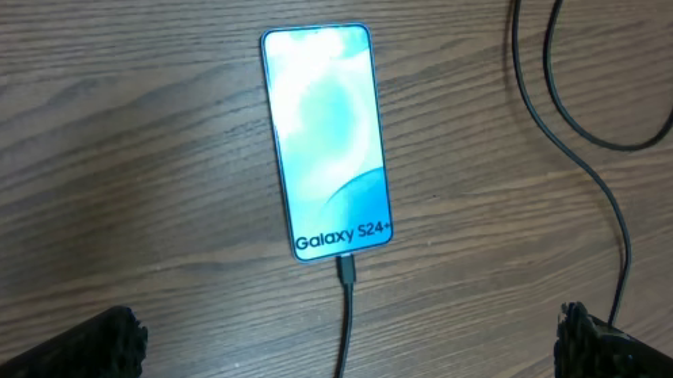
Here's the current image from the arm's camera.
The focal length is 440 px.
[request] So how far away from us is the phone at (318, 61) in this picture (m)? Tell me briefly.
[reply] Relative to the camera, the phone at (318, 61) sits at a depth of 0.297 m.
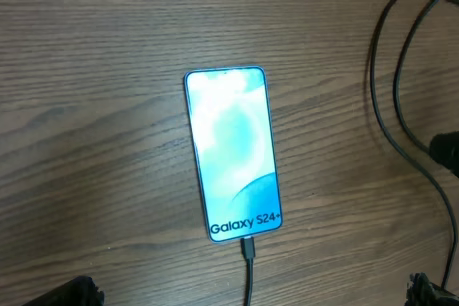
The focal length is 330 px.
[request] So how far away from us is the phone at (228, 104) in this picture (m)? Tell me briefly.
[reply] Relative to the camera, the phone at (228, 104) sits at a depth of 0.298 m.
